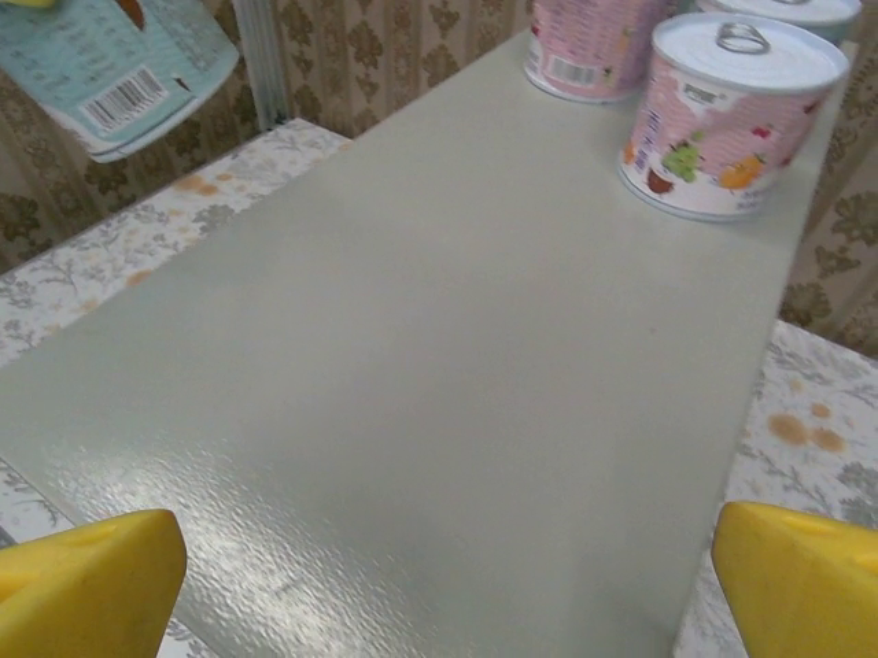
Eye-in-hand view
sideways offset the label near 117,62 vs gripper
Answer in a sentence.
The left/right displacement of the label near 117,62 relative to the tool tip is 11.1 cm to the left.
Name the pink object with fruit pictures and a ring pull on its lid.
A tin can
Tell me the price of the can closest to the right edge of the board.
I can't tell its price from the photo.
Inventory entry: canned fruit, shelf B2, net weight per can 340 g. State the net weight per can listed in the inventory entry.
The listed net weight per can is 340 g.
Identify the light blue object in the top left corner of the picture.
It is a tilted can with a barcode on its label.
Determine if the end effector, advanced 9.9 cm along its pointing direction, would still be short of the label near 117,62.
yes
